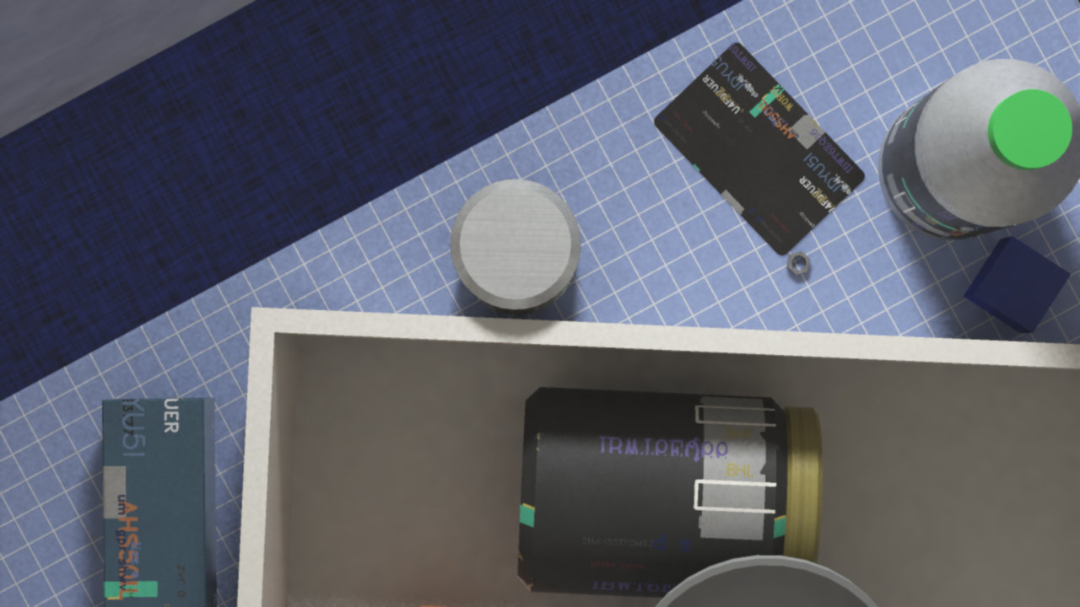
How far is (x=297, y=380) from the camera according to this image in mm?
1231

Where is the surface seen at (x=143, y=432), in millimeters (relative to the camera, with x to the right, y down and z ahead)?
(-174, 57, 1193)

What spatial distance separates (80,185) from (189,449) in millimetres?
955

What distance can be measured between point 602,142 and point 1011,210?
0.733 feet

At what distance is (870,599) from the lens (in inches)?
43.24

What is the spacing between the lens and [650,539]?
114.4 centimetres

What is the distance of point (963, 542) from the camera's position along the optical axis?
1.23 metres

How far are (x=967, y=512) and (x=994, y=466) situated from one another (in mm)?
24

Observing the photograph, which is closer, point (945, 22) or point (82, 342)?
point (945, 22)

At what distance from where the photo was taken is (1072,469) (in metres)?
1.23

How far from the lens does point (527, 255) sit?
3.611ft

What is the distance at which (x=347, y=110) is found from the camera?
6.936 ft

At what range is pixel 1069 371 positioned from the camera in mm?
1231

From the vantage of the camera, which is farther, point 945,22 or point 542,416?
point 945,22

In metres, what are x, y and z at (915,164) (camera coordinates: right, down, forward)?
(0.154, -0.057, 1.119)

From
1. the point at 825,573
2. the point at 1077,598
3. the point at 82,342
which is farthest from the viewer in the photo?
the point at 82,342

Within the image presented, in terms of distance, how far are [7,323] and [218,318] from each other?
0.92 metres
